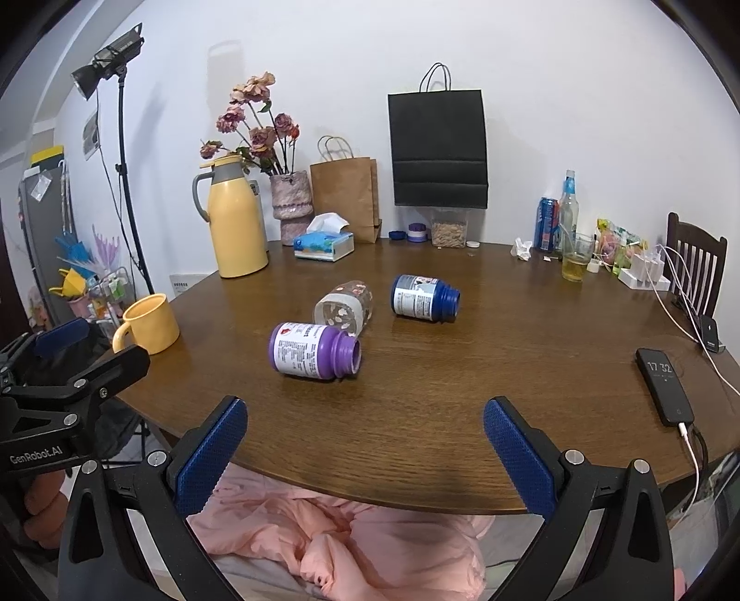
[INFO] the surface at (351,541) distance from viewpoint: 27.5 centimeters
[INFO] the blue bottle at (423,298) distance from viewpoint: 40.3 centimeters
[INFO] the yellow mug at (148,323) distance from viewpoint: 37.1 centimeters
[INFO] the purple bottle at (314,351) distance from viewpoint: 30.2 centimeters
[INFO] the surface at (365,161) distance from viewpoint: 75.4 centimeters
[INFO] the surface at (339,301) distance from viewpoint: 37.5 centimeters
